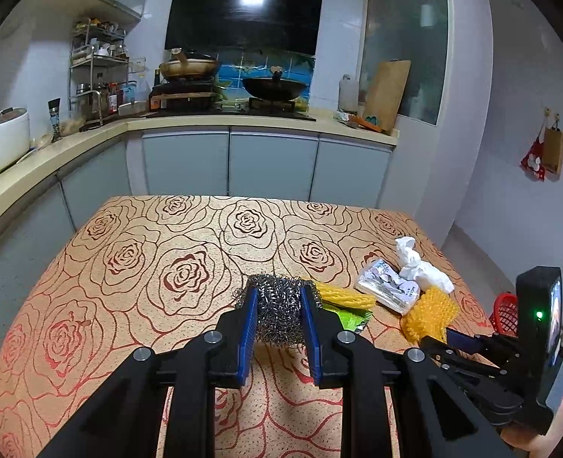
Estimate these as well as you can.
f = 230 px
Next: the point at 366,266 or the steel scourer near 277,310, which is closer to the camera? The steel scourer near 277,310
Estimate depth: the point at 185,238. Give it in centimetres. ~31.1 cm
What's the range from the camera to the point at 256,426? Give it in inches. ~5.0 in
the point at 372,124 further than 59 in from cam No
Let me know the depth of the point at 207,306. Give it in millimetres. ~221 mm
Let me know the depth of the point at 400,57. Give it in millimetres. ~806 mm
